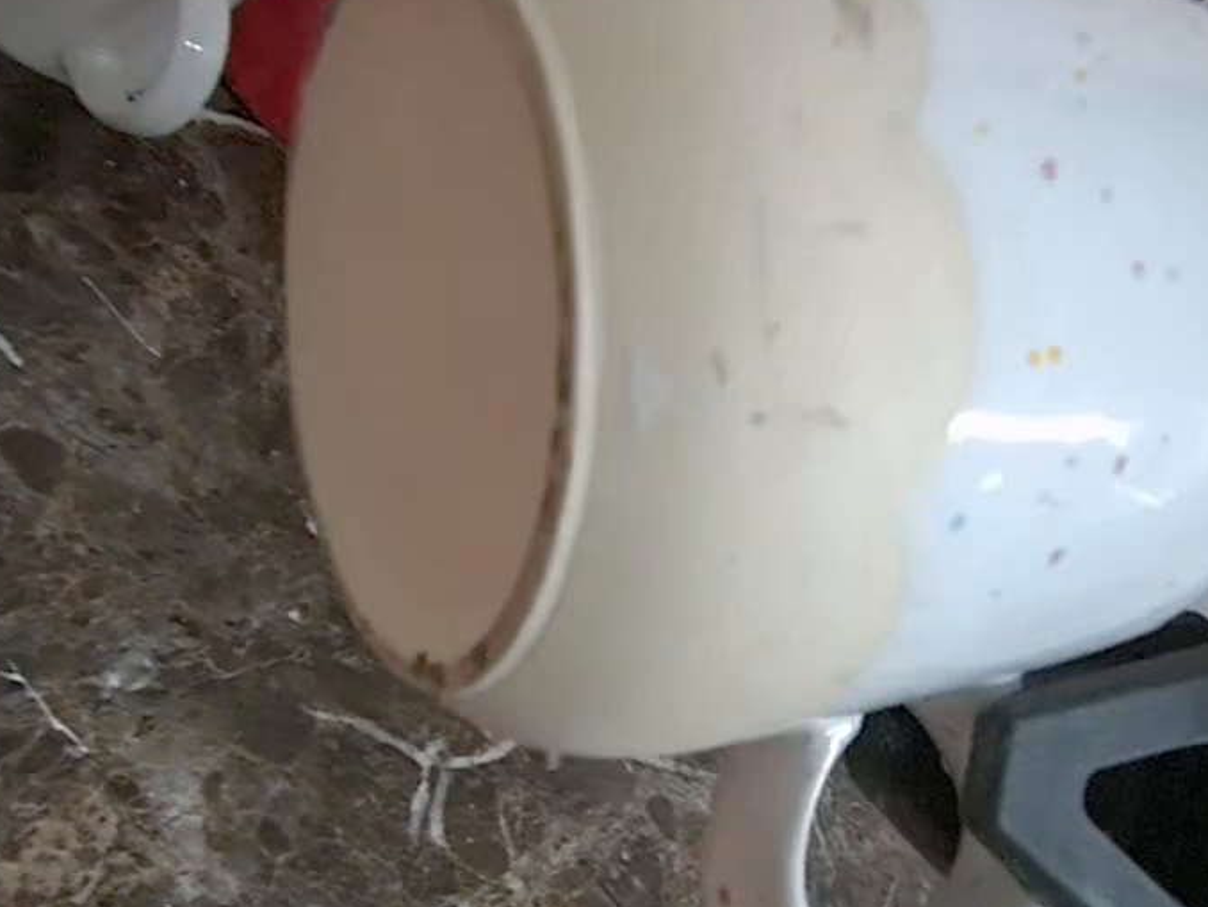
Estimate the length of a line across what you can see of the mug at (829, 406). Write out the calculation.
True size ≈ 10.6 cm
Endpoints: (302, 118), (1188, 602)
Size in the image = √((1188 − 302)² + (602 − 118)²) = 1010 px
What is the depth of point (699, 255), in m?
0.09
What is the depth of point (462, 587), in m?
0.10
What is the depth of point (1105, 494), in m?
0.12
